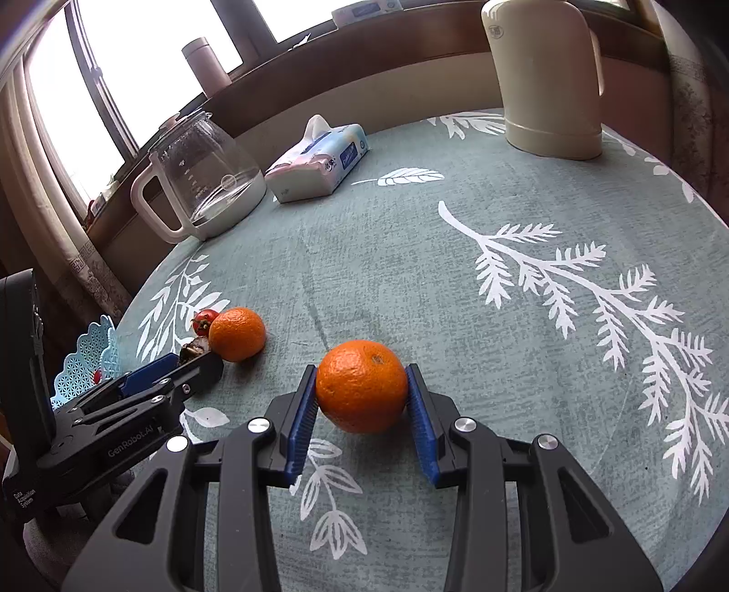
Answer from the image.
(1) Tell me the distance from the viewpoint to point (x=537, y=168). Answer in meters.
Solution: 0.200
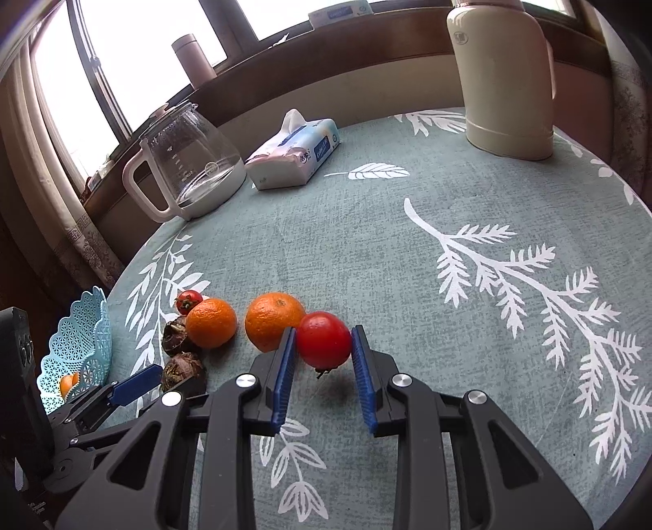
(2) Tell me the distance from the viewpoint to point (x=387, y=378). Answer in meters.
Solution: 0.079
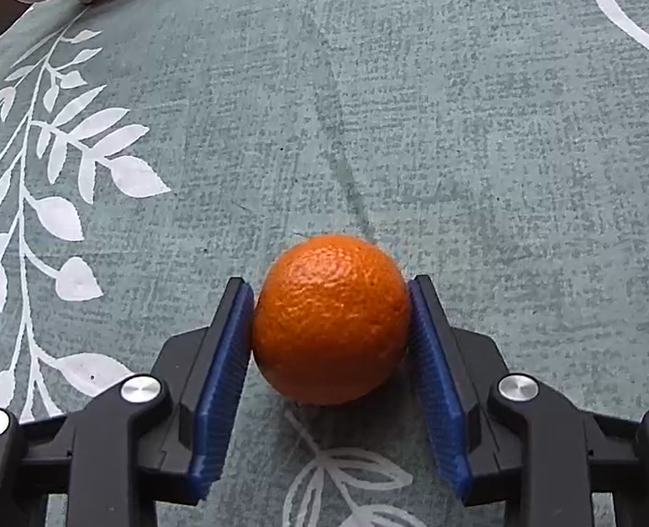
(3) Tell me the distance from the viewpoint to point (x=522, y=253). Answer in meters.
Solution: 0.131
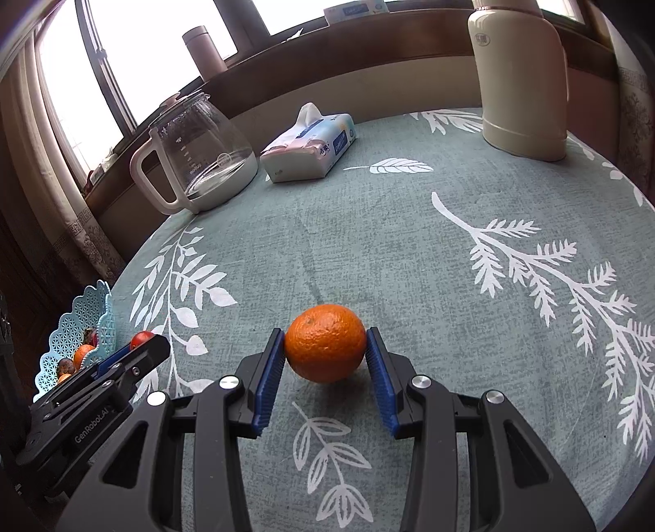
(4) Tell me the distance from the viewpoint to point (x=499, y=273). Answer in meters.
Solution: 0.129
